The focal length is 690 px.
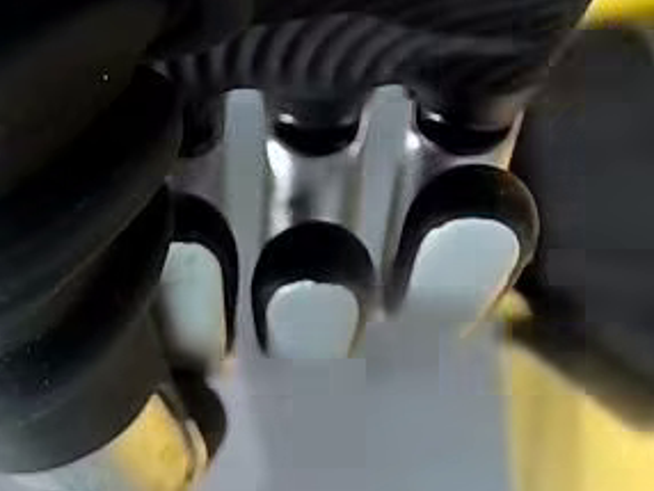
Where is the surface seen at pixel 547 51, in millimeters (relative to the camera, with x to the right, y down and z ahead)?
(26, -23, 99)

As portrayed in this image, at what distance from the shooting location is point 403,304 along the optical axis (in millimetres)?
118

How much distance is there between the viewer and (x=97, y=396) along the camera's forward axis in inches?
2.83

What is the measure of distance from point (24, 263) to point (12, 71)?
0.015 m

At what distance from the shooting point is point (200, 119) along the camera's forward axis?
104 millimetres

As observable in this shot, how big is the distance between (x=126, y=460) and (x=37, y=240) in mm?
41

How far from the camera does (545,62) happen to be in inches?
3.97

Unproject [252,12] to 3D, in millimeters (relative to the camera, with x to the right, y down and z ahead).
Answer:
(-8, -22, 73)

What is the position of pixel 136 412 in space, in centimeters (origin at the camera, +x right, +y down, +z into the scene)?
(-2.3, 2.0, 8.1)

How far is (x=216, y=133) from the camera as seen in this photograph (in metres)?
0.111

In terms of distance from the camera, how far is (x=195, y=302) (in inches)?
3.95

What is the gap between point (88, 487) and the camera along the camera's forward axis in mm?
86

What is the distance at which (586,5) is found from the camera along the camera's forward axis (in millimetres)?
95

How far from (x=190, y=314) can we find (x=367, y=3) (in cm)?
4.6

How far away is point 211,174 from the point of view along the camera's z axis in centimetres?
11.7
